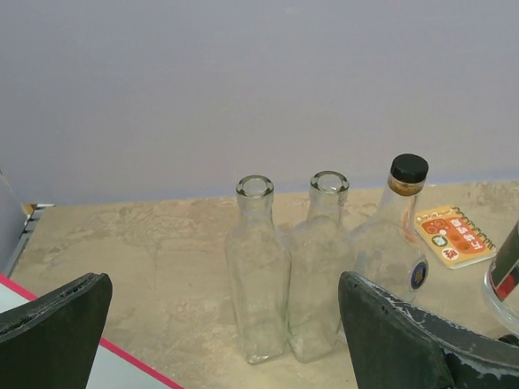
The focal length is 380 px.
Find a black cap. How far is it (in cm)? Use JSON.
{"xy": [410, 164], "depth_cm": 31.2}
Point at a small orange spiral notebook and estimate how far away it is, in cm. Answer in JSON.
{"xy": [457, 241], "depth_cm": 56.2}
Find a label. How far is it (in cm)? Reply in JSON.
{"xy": [418, 276], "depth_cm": 37.0}
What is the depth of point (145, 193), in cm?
68.3
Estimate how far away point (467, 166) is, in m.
0.650
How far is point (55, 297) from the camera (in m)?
0.111
